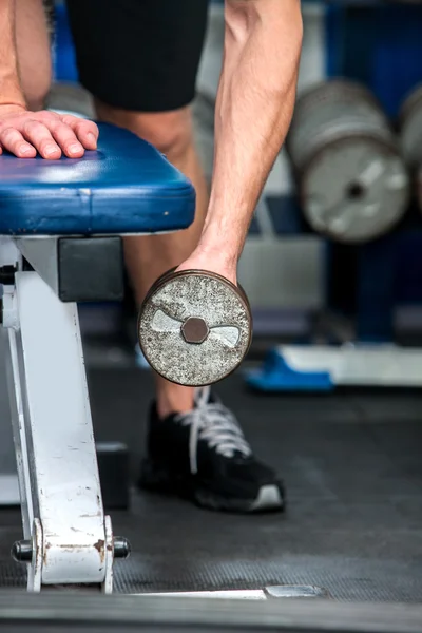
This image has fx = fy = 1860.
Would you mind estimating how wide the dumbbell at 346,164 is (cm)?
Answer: 22.0 cm
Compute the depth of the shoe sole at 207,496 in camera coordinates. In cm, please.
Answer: 296.7 cm
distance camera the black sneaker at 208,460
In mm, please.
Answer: 2982 mm
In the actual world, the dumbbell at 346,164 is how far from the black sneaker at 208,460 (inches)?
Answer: 43.6 in
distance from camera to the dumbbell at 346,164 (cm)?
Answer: 389.8 cm
